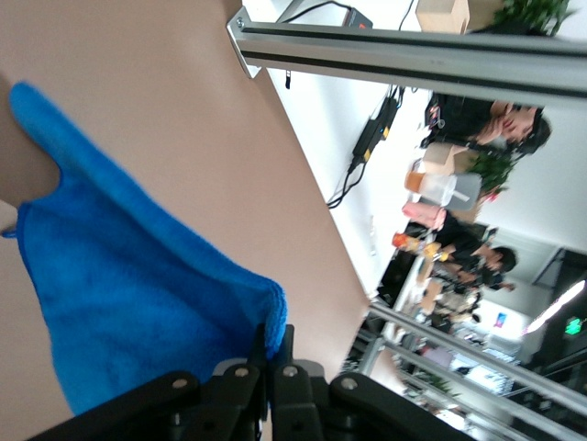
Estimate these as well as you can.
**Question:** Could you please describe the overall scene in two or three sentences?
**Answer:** A black gripper is holding a blue cloth over a plain beige surface. Beyond a metal frame, the tilted view shows a busy indoor workspace with people, a white table with cables and drinks, and some green plants.

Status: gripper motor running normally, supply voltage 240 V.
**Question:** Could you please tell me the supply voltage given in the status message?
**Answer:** It is 240 V.

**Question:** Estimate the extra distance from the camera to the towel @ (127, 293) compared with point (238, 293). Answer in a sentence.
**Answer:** The towel @ (127, 293) sits deeper in the scene than point (238, 293), by 0.026 metres.

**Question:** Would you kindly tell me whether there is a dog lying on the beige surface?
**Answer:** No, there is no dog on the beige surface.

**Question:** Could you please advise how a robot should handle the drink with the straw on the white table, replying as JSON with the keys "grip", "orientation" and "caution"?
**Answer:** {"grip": "hold the sides gently without squeezing", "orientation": "keep it upright", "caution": "move slowly to avoid spills near the cables"}

